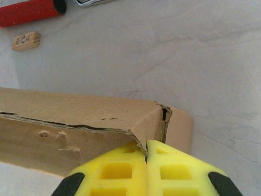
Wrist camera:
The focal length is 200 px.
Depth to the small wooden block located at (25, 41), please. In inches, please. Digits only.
15.5
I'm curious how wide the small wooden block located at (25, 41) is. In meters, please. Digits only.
0.031
